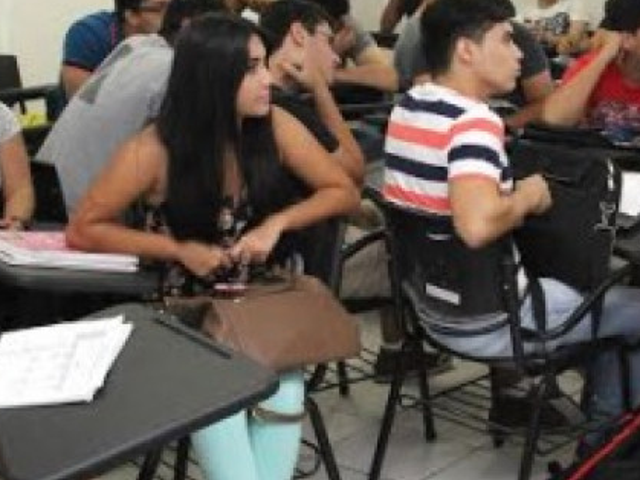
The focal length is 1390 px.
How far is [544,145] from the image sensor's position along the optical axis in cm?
333

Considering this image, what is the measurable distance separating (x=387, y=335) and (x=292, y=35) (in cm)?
107

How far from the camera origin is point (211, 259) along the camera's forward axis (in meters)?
2.93

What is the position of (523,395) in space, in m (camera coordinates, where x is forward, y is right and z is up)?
(3.86, 0.56, -0.43)

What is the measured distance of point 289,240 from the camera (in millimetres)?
3197

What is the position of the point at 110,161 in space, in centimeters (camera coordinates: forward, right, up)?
(325, -48, 18)

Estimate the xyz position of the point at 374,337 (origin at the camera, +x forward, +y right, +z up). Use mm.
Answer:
(4673, 185, -324)

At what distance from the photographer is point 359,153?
368cm

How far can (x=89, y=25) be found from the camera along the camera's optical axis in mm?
4938

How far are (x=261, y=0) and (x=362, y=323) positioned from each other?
163cm

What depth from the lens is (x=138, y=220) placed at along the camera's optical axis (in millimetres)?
3074

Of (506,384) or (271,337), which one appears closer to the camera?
(271,337)

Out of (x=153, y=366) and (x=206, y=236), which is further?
(x=206, y=236)

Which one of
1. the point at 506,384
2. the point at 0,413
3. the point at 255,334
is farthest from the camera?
the point at 506,384

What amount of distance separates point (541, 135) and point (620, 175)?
91 centimetres

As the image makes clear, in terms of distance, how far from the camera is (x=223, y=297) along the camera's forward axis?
9.49 ft

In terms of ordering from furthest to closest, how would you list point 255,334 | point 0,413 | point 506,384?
point 506,384 > point 255,334 > point 0,413

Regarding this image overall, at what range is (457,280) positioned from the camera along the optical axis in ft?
10.4

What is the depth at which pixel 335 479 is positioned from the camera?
3160mm

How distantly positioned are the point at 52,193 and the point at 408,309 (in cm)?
116

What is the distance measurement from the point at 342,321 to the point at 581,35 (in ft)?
14.8

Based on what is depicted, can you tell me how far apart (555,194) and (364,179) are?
2.51 ft

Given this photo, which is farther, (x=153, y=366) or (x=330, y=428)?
(x=330, y=428)
